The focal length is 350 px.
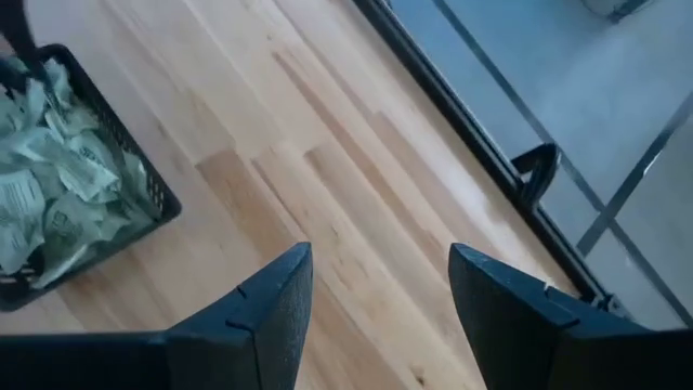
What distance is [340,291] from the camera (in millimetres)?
328

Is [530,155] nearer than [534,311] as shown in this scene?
No

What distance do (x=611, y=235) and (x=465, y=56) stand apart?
112.3cm

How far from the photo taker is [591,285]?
423mm

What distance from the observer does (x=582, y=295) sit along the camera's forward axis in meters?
0.43

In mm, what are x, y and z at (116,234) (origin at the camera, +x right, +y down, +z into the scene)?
(-164, 27, 244)

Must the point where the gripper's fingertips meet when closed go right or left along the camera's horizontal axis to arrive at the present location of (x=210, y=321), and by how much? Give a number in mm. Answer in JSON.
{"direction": "left", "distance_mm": 35}

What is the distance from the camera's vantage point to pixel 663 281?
171.3 cm

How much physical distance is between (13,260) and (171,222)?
0.327ft

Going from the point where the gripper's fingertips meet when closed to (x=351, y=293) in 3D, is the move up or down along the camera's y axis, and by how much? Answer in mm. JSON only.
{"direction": "down", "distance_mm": 73}

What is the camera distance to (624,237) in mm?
1708

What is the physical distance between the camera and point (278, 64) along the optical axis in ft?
1.23

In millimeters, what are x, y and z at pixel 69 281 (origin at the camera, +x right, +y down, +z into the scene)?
(-209, 63, 258)

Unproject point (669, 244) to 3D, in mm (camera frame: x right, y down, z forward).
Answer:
(1663, 251, 1815)

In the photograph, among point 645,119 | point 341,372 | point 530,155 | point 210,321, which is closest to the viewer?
point 210,321

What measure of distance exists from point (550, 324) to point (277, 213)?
0.941ft

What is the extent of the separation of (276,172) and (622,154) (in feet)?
7.31

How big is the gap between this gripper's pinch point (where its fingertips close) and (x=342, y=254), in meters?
0.23

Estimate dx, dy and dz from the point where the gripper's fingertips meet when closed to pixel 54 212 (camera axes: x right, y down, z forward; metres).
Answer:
(-0.200, -0.008, 0.114)

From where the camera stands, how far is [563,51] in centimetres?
203.2

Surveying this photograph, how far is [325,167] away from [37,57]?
0.23 meters

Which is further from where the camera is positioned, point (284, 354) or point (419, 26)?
point (419, 26)

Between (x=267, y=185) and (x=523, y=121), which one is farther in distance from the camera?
(x=523, y=121)

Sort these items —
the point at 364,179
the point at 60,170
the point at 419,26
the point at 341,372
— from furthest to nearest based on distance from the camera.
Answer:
the point at 419,26
the point at 364,179
the point at 341,372
the point at 60,170

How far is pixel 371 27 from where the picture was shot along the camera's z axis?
17.25 inches

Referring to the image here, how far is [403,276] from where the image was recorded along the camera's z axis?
0.35 meters

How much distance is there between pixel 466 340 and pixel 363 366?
0.378 ft
